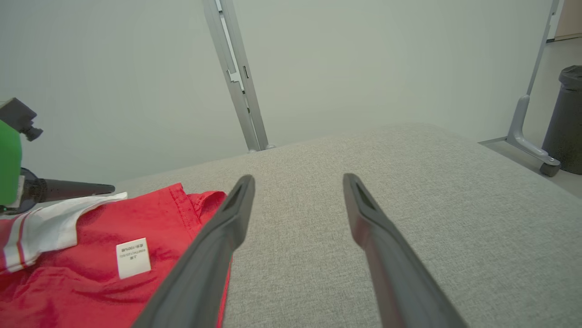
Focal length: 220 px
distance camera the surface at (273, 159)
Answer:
16.5 in.
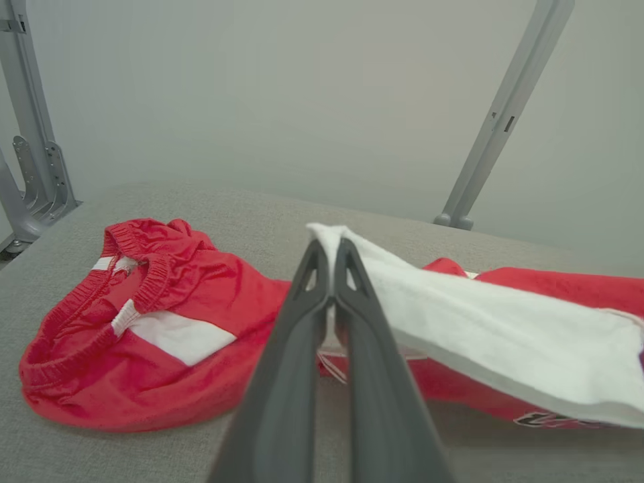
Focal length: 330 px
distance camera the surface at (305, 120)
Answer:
28.0 in.
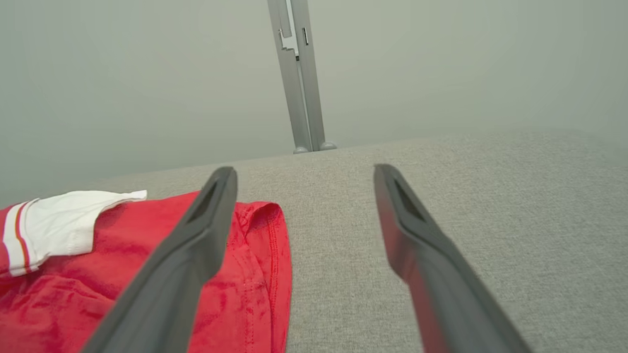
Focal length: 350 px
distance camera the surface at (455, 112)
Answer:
30.7 in.
